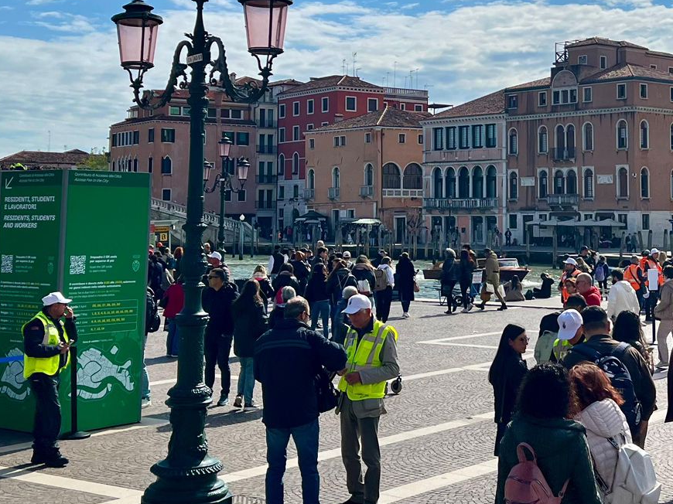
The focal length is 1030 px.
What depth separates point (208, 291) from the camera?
48.4 feet

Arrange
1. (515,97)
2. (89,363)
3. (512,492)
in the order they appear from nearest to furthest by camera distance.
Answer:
1. (512,492)
2. (89,363)
3. (515,97)

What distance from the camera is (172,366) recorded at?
1754 centimetres

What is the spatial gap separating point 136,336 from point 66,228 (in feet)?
5.02

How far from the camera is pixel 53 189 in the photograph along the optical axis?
1189cm

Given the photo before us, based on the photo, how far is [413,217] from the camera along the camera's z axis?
7612 cm

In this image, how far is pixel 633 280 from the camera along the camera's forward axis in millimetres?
19411

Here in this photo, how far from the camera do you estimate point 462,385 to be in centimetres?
1476

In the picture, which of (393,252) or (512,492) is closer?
(512,492)

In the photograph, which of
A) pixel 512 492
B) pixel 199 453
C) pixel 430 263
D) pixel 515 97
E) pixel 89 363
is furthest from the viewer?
pixel 515 97

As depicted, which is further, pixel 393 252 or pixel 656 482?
pixel 393 252

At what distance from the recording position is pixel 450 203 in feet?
238

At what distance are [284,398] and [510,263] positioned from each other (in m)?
28.4

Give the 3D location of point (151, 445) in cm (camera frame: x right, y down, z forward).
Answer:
(-188, 198, 1135)

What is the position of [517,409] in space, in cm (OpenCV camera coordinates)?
(88, 76, 504)

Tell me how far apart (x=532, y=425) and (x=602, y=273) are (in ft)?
63.9

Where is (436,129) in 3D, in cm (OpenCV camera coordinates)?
(727, -888, 7414)

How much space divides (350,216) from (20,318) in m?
66.1

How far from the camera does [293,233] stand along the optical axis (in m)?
73.1

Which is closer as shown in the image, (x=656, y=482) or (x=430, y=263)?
(x=656, y=482)

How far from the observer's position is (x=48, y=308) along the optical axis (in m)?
10.8

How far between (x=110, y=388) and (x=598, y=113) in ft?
180

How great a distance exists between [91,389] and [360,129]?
66.1m
